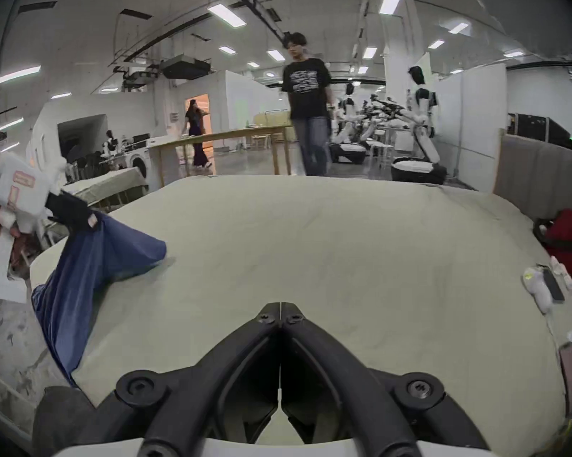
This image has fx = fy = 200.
how far away is pixel 405,170 from the camera in this shot
Use meters.

Estimated at 2.06 m.

how far away is pixel 213,146 from the camera in this shot
Use meters.

Estimated at 6.87 m.

how far away is pixel 315,94 from the camera in this shot
Use meters.

Estimated at 1.74 m.

how far away is pixel 107,184 from the camera in this shot
Use meters.

Estimated at 1.32 m.

